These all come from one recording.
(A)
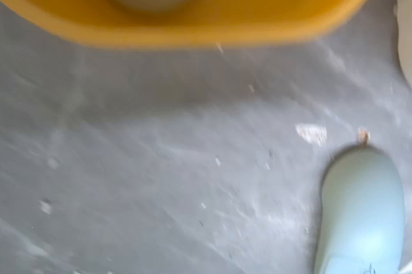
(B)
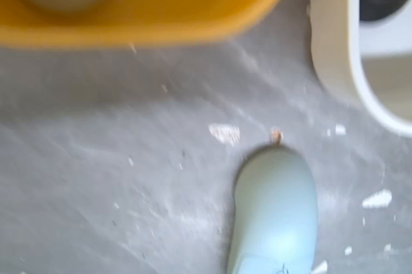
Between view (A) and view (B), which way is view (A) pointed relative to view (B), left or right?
left
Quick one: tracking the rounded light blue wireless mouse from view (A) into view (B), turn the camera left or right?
left
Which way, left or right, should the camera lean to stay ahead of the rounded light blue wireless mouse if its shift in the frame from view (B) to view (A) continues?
right
